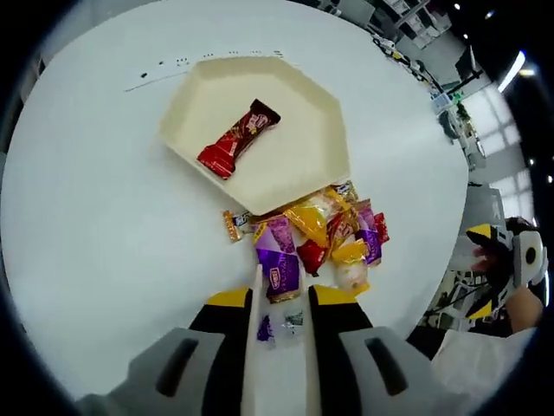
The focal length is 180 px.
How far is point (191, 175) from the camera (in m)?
0.158
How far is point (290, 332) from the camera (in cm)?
15.6
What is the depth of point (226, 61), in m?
0.167
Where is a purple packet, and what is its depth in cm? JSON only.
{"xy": [273, 243], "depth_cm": 15.5}
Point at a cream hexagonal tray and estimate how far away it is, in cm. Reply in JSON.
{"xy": [299, 156], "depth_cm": 20.0}
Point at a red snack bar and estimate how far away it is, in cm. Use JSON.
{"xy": [218, 156], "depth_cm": 15.5}
